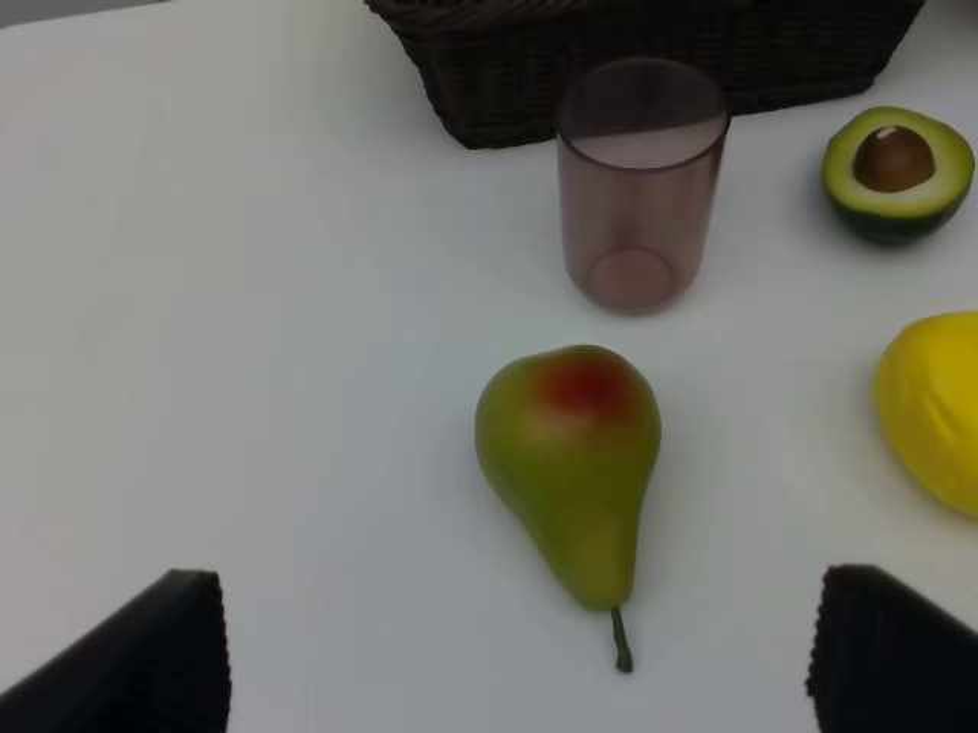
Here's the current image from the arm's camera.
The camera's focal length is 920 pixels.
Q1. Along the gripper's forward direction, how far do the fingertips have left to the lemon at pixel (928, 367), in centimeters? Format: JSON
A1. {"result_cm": 22.1}

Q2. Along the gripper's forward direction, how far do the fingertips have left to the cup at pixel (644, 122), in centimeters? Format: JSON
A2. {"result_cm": 29.9}

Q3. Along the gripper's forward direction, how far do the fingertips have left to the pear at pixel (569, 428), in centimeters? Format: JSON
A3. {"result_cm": 19.8}

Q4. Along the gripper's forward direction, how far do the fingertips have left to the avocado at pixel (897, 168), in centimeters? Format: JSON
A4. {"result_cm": 31.6}

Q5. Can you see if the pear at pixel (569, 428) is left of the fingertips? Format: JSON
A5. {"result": false}

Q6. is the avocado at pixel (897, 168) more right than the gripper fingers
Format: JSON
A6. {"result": true}

